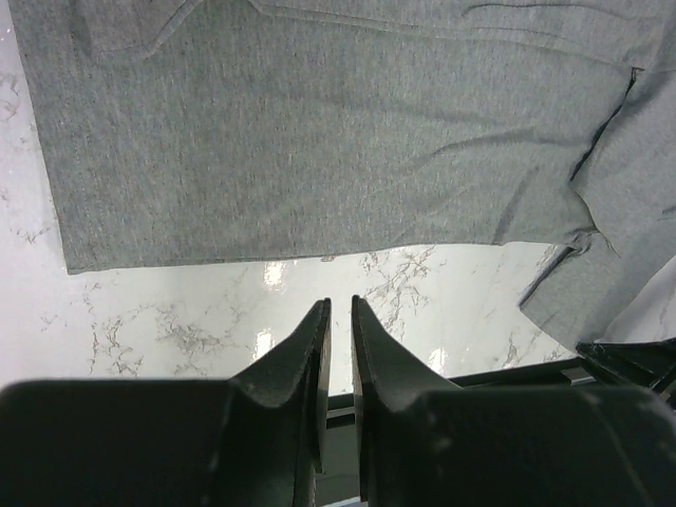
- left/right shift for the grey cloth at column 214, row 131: 6.9 centimeters left
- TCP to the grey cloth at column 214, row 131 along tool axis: 11.7 centimeters
